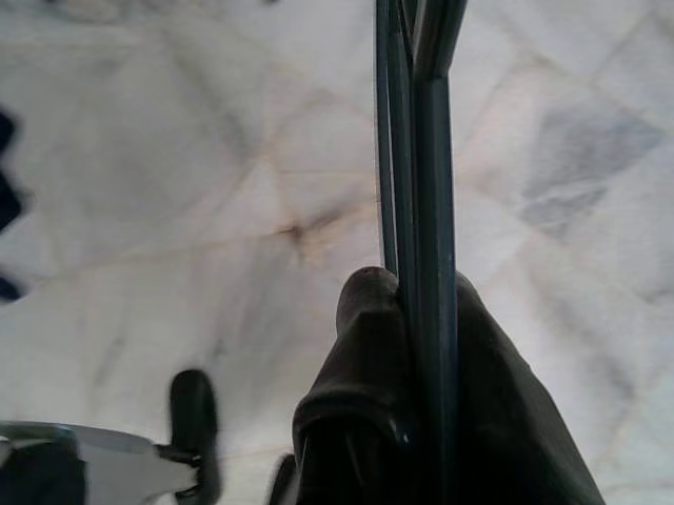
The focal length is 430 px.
So how far away from us is the point at (552, 240) in this picture (inches)?
Answer: About 25.3 in.
How much farther from the viewer is the point at (264, 251) than the point at (480, 380) (inches)?
Answer: Something like 22.7 in.
Say the depth of the point at (618, 287). [inches]
Answer: It's about 24.7 in away.
Give the 3D distance separating the point at (264, 251) and the point at (541, 240). [inches]
Answer: It comes to 16.5 in.
